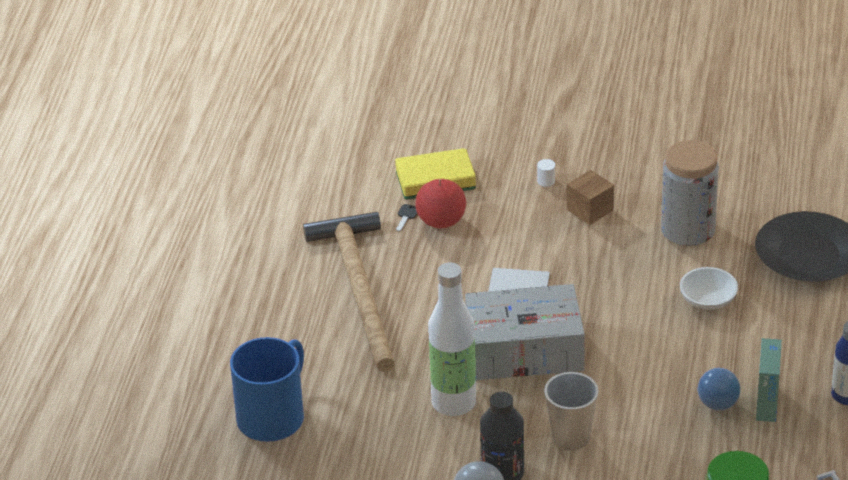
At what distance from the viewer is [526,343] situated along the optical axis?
3.46 m

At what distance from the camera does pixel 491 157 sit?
3.87m

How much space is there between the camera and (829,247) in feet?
12.07

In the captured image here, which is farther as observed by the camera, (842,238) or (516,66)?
(516,66)

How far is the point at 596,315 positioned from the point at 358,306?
0.33 m

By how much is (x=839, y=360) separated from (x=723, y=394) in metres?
0.16

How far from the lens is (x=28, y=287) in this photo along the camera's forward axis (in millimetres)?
3674

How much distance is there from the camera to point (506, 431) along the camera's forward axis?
328.4 centimetres

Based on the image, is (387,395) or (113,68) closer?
(387,395)

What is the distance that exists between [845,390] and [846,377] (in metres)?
0.02

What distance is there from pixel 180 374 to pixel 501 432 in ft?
1.63

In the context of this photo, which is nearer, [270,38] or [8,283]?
[8,283]

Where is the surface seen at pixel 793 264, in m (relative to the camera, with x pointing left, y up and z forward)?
(-0.522, -0.035, 3.653)

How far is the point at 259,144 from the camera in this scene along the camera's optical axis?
391.0cm

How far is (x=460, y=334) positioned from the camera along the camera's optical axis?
3357 millimetres

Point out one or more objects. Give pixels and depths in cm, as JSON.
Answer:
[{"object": "sponge", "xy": [433, 169], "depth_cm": 380.8}, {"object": "box", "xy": [527, 331], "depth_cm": 346.9}]

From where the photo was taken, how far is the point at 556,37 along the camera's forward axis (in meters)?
4.10

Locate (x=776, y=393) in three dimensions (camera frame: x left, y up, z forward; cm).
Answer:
(-46.2, -20.1, 338.3)
